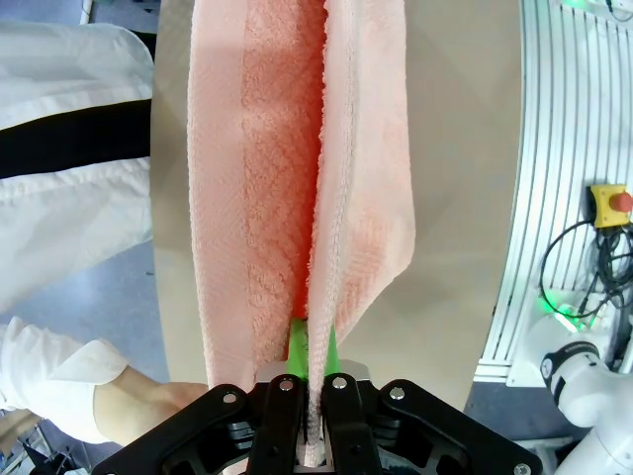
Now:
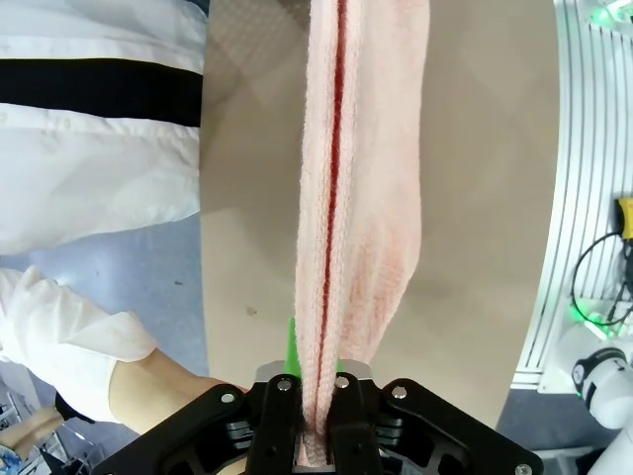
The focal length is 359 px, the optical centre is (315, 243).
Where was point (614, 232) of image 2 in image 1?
[586, 220]
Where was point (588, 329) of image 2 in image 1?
[558, 321]
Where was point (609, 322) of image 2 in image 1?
[581, 314]
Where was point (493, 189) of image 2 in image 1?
[448, 175]
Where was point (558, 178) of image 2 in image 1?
[524, 164]
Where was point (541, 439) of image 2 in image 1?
[519, 429]
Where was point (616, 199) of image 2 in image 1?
[588, 186]
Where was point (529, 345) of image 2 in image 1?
[496, 337]
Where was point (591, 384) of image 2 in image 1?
[560, 379]
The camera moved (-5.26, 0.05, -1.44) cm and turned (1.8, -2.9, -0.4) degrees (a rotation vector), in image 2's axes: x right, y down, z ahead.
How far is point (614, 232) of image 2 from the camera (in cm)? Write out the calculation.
In image 1: (586, 220)
Lens distortion: too large to triangulate
Depth by eye ≈ 57.1 cm
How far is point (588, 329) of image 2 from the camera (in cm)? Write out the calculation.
In image 1: (558, 321)
Lens distortion: too large to triangulate
Depth by eye ≈ 58.1 cm
